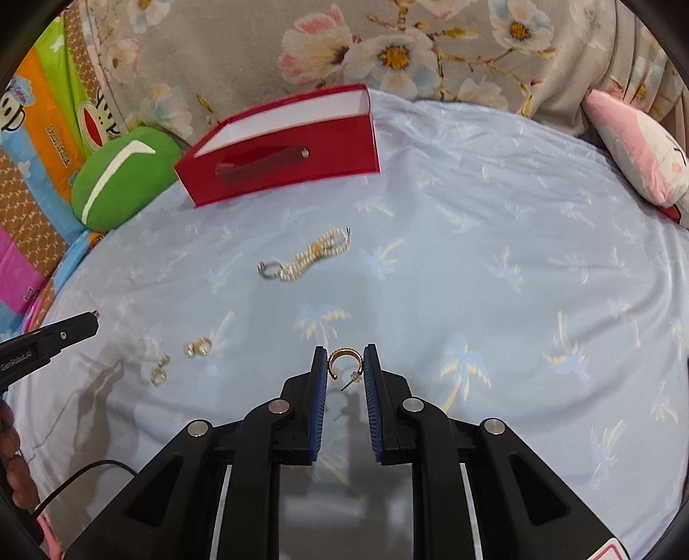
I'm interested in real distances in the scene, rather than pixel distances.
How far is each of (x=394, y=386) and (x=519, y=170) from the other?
15.69 inches

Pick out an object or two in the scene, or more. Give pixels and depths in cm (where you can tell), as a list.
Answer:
- silver ring (268, 269)
- matching gold hoop earring (342, 360)
- pearl bracelet (317, 254)
- red box (280, 168): 34.9 cm
- dangling gold earring (159, 373): 17.8 cm
- small pearl earring (198, 347): 19.2 cm

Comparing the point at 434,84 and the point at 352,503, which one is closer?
the point at 352,503

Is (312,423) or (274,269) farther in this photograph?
(274,269)

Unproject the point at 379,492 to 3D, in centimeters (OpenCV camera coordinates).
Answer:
(1.7, 10.3, 10.6)

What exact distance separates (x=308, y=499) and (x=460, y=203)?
0.301 m

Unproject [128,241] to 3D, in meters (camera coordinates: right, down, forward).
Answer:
(-0.435, -0.097, 0.395)

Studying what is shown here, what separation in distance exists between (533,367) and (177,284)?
337 millimetres

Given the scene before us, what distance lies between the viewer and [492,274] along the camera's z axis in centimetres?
19.2

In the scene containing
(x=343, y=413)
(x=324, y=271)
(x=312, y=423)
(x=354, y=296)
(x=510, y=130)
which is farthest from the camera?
(x=510, y=130)

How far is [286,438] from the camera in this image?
67mm

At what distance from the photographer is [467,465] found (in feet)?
0.201

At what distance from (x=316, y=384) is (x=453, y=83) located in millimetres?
672

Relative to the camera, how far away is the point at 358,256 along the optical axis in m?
0.233

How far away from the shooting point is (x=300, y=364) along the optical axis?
17.0 cm

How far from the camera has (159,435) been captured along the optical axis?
0.454 ft

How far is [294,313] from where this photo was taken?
201 mm

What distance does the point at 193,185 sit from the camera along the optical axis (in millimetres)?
370
